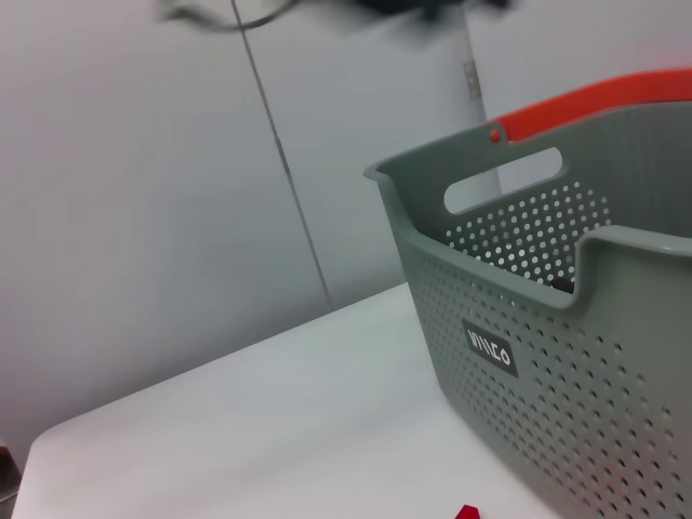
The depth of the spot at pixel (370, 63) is 30 in.
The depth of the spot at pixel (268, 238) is 31 in.
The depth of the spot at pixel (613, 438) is 11 in.
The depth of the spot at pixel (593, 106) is 21 in.
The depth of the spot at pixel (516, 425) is 15 in.
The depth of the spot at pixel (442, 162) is 20 in.
